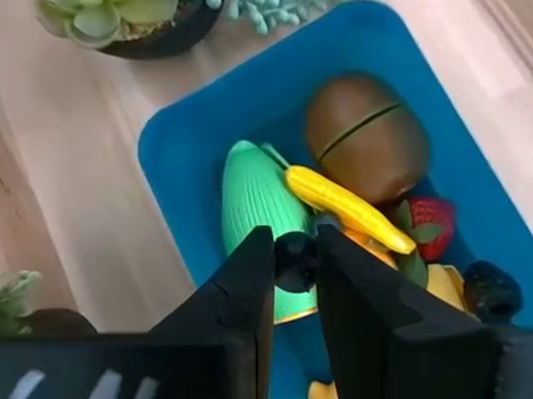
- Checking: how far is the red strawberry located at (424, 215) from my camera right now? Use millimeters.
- Roughly 197 millimeters
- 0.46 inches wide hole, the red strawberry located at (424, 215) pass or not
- No
